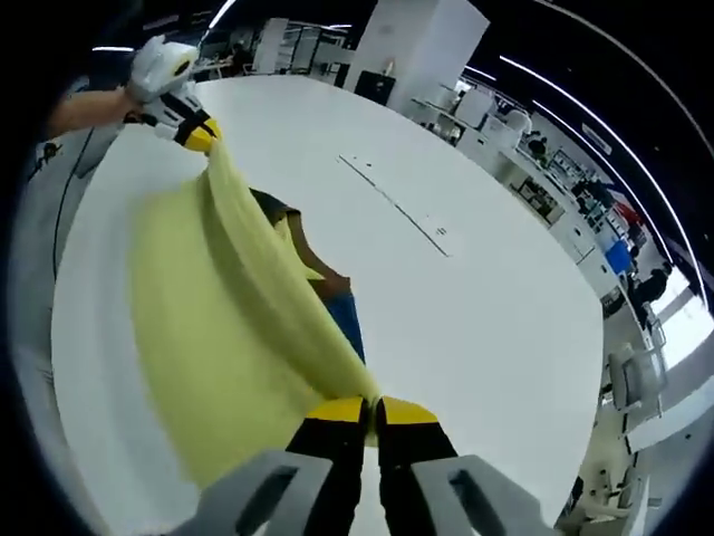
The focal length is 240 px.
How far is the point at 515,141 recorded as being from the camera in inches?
64.88

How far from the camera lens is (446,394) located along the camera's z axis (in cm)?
20.3

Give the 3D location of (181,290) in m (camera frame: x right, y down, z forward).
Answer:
(-0.166, 0.003, 0.161)

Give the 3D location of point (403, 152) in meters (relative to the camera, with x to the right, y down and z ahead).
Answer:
(0.089, -0.345, 0.528)

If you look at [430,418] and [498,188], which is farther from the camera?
[498,188]

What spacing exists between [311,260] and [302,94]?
0.938m

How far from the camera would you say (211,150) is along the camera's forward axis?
205 millimetres

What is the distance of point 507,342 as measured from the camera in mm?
269

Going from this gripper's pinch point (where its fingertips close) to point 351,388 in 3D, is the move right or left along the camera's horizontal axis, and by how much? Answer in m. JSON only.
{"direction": "left", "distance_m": 0.021}

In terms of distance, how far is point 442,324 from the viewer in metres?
0.251

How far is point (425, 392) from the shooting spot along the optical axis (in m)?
0.199

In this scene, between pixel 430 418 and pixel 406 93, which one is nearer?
pixel 430 418

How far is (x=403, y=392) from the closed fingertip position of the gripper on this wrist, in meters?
0.078

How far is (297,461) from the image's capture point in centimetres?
5.5

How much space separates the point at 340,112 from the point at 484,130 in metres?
1.742

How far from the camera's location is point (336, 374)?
5.41 inches

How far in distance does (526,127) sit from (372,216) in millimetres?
4274

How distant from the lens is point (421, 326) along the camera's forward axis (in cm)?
24.0

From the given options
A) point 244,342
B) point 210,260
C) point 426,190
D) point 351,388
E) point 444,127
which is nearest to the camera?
point 351,388

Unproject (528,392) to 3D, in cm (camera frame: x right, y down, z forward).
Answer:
(20.8, 13.7, 23.3)

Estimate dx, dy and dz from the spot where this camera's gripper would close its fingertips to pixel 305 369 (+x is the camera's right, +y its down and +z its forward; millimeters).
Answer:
(-55, 1, 23)

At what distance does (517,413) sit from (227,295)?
13.06 inches

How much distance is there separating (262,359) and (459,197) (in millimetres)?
491

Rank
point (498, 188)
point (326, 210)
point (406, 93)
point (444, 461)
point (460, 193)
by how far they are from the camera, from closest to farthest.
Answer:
point (444, 461), point (326, 210), point (460, 193), point (498, 188), point (406, 93)

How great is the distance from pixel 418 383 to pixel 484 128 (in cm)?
232.6

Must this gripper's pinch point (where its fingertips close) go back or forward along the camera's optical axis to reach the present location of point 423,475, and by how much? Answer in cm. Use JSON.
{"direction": "back", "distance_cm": 7.8}

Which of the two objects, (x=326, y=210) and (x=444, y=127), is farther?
(x=444, y=127)
